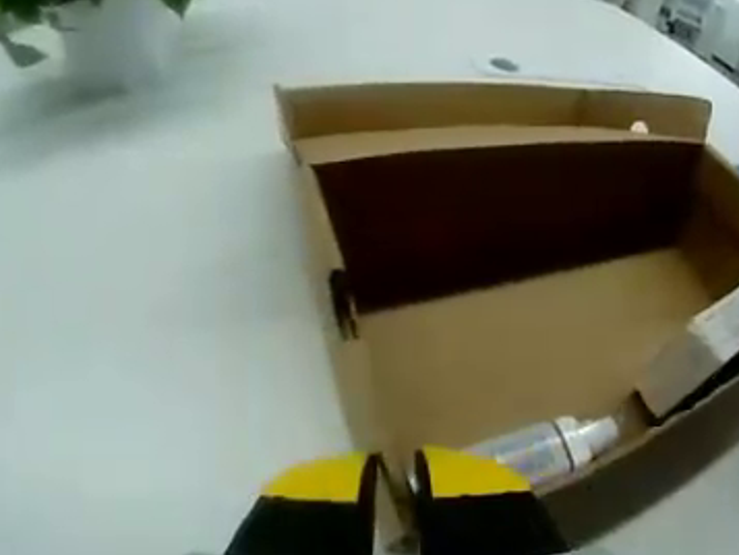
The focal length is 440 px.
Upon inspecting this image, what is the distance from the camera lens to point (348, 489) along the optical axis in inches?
3.51

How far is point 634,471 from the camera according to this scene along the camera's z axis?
0.185 meters

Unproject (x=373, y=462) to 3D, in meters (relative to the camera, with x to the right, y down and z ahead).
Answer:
(0.001, 0.048, 0.106)

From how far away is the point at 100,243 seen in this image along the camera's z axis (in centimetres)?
26.9

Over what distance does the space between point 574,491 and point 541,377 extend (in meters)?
0.066

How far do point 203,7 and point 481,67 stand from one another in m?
0.513

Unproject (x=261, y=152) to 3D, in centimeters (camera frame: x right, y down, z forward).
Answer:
(-8.9, -10.1, 34.1)

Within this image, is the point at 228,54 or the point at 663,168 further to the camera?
the point at 228,54

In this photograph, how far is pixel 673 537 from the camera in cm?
15.8

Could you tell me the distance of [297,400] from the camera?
0.210 m

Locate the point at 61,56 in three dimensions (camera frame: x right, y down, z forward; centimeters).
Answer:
(-51.4, -34.8, 51.6)

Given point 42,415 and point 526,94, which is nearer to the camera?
point 42,415

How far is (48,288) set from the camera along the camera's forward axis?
0.241 m

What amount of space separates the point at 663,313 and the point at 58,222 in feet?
1.482

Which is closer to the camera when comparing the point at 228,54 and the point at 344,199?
the point at 344,199

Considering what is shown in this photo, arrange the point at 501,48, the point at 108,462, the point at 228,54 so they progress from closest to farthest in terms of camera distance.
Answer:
the point at 108,462 < the point at 228,54 < the point at 501,48

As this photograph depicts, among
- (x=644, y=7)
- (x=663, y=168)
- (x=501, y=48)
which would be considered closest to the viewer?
(x=663, y=168)

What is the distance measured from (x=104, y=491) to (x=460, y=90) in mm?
380

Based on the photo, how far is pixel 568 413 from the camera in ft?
0.676

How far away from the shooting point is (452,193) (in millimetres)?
222

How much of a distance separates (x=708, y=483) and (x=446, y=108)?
34.1cm

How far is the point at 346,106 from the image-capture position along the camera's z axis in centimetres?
32.6

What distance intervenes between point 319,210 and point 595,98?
339mm
